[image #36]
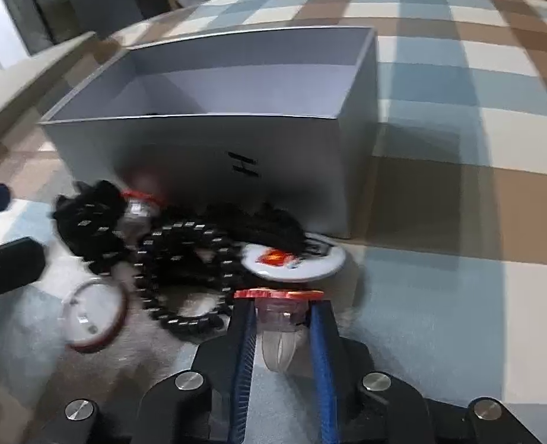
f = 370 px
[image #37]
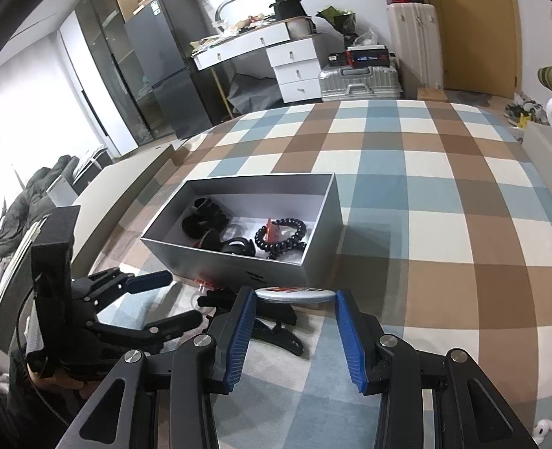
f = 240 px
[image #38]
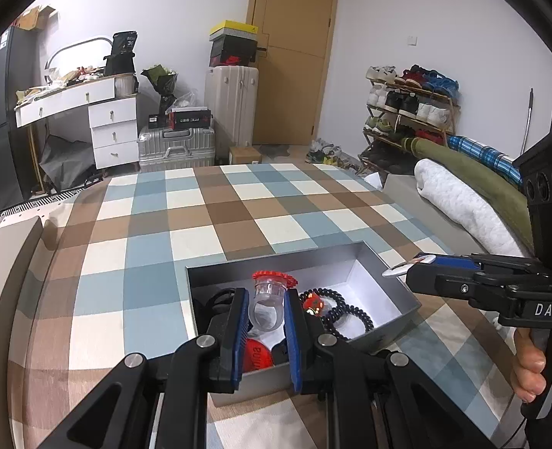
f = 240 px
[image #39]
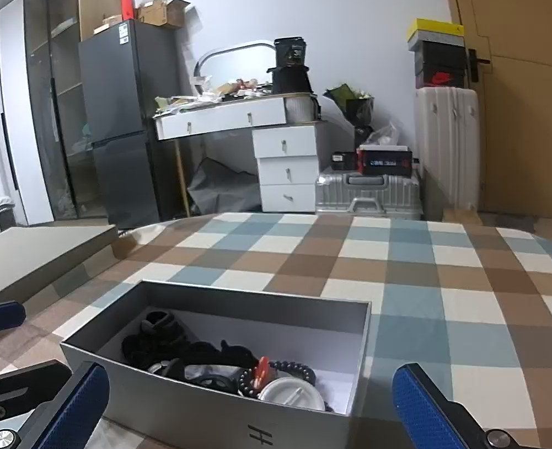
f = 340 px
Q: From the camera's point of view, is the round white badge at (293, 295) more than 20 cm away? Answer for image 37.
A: no
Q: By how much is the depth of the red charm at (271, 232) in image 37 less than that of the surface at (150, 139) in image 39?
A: 174.2 cm
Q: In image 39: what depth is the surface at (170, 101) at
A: around 202.9 cm
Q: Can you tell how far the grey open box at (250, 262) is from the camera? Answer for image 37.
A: around 16.4 cm
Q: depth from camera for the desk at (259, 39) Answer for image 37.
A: around 131.7 cm
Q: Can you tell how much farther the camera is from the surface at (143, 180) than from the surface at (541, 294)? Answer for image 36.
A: around 6.4 cm
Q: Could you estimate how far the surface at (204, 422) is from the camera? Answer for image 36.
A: around 7.0 cm
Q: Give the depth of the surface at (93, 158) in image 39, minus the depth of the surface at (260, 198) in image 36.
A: 193.7 cm
